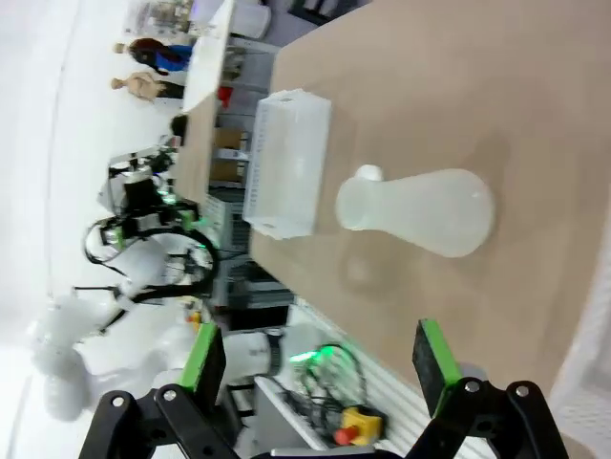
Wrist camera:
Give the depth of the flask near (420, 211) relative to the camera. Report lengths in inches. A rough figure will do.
12 inches

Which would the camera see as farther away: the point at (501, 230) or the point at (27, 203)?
The point at (27, 203)

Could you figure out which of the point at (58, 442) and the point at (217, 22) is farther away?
The point at (58, 442)

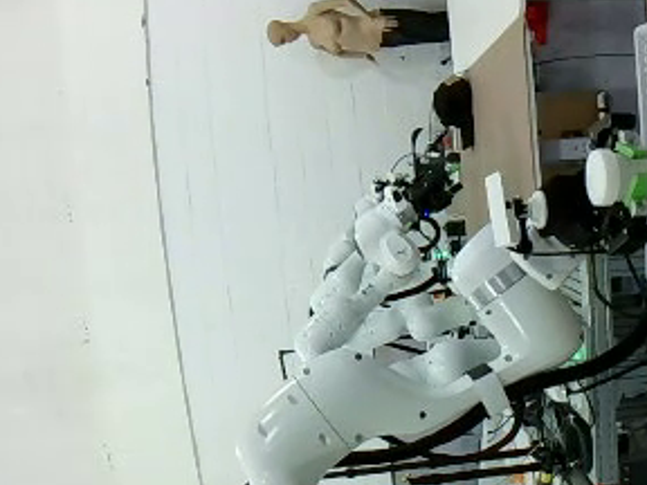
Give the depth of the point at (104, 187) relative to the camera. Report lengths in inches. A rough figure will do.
191 inches

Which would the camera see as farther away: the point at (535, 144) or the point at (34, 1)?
The point at (34, 1)

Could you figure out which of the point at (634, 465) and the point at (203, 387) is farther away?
The point at (203, 387)

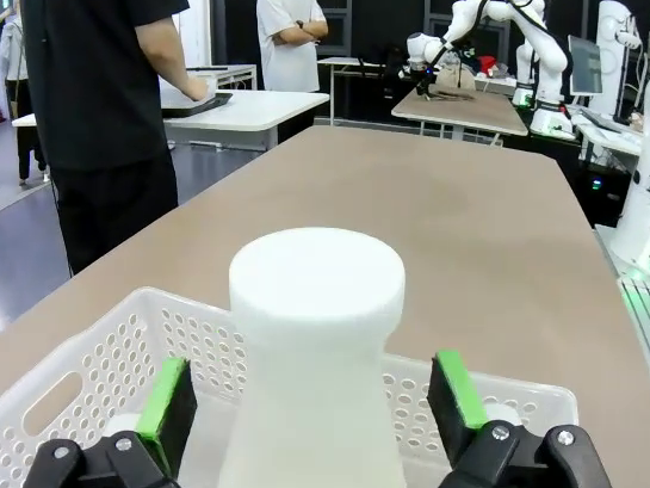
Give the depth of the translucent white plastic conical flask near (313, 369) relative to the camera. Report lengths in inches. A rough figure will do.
4 inches

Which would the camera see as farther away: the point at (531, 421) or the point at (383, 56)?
The point at (383, 56)

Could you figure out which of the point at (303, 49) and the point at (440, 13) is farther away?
The point at (440, 13)

